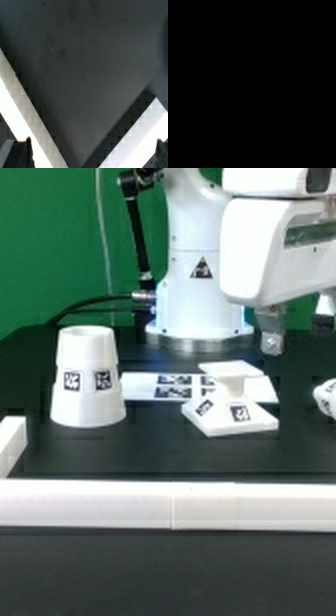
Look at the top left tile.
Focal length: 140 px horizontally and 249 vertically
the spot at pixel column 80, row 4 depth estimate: 0.185 metres
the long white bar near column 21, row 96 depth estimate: 0.193 metres
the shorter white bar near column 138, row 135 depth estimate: 0.203 metres
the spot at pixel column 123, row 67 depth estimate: 0.202 metres
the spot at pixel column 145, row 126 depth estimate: 0.202 metres
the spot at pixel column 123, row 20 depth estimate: 0.190 metres
